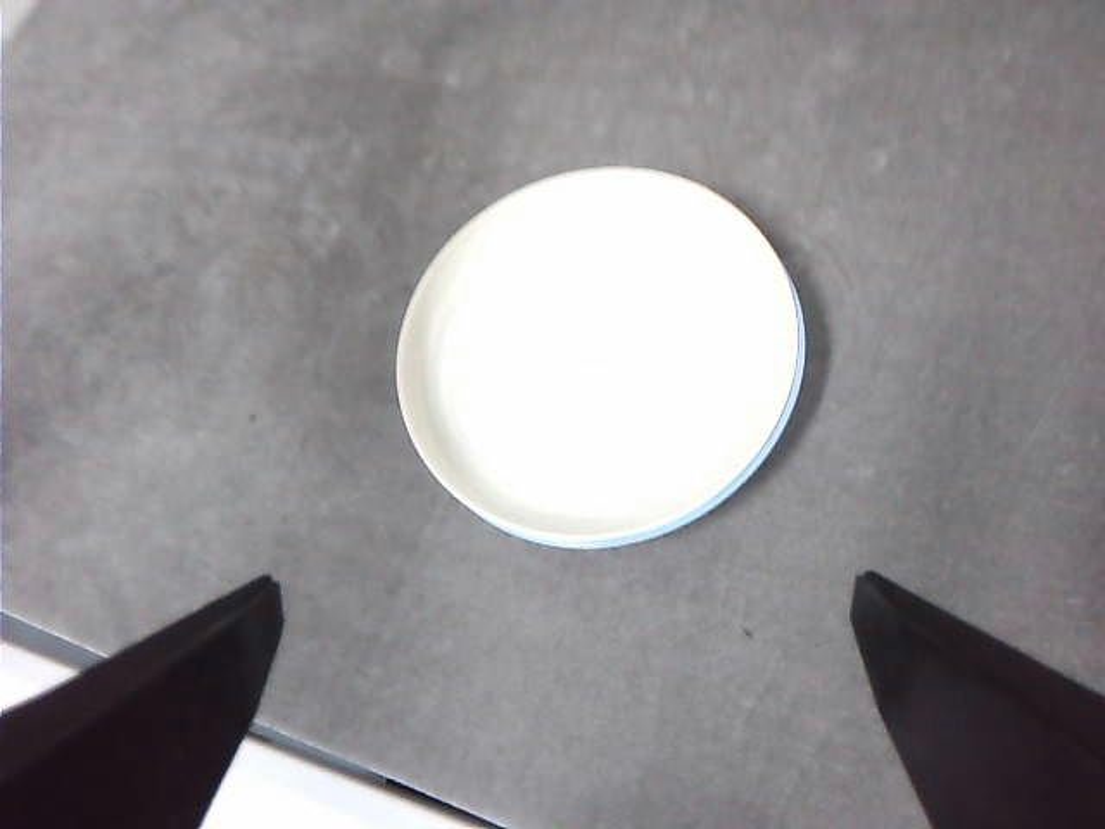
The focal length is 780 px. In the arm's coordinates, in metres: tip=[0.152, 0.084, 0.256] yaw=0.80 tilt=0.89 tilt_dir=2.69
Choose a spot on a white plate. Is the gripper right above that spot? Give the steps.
White plate: pixel (603, 354)
Going straight down, the gripper lands at: (768, 729)
Error right in the picture ≈ -0.064 m
Error up in the picture ≈ 0.186 m
Picture right, in the arm's axes = (cos(yaw), sin(yaw)) = (cos(0.80), sin(0.80)) = (0.697, 0.717)
Picture up, in the arm's axes = (-sin(yaw), cos(yaw)) = (-0.717, 0.697)
Move = error right × picture right + error up × picture up = -0.064 × (0.697, 0.717) + 0.186 × (-0.717, 0.697) = (-0.178, 0.084) m
Target = tip + move = (0.152, 0.084) + (-0.178, 0.084) = (-0.026, 0.168) m
Distance to move = √((-0.178)² + 0.084²) = 0.197 m
Lined up (within 0.02 m)? 0.197 ≥ 0.02, so no
